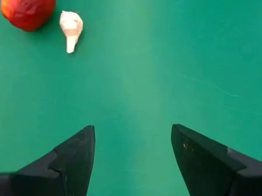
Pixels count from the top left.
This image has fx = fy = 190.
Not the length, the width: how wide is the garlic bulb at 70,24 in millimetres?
It measures about 32 mm.

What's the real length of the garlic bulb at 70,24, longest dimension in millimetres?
It comes to about 69 mm.

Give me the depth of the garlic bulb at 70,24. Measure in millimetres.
About 316 mm from the camera.

